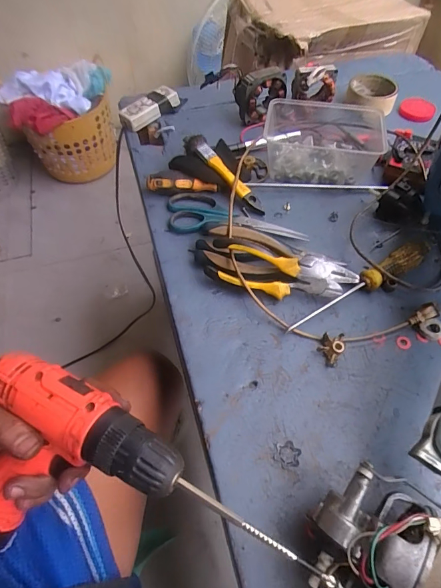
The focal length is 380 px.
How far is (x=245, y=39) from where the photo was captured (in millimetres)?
940

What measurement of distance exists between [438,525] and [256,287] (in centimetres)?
28.0

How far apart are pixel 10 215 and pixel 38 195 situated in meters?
0.15

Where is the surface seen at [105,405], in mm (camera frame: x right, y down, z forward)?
(-91, 88, 302)

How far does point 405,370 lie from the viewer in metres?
0.41

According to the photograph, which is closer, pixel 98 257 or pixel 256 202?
pixel 256 202

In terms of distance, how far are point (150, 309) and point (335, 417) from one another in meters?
0.84

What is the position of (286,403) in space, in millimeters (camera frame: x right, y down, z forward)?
(68, 113, 394)

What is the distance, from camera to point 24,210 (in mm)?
1612

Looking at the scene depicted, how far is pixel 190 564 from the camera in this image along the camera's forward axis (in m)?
0.86

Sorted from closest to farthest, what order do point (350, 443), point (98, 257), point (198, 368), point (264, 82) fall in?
1. point (350, 443)
2. point (198, 368)
3. point (264, 82)
4. point (98, 257)

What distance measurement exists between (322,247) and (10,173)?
161.8cm

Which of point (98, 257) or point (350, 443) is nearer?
point (350, 443)

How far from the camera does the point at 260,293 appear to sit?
0.46m

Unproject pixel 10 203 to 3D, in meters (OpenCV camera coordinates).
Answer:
(-0.893, -0.387, 1.621)

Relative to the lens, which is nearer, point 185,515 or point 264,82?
point 264,82

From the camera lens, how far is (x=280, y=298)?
17.94 inches

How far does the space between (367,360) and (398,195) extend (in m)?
0.24

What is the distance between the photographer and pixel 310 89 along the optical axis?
2.172 ft

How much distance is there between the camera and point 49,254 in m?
1.50

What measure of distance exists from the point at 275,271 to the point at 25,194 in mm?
1543

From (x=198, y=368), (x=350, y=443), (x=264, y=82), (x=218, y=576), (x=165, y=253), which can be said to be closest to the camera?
(x=350, y=443)

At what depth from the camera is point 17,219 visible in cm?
160.8
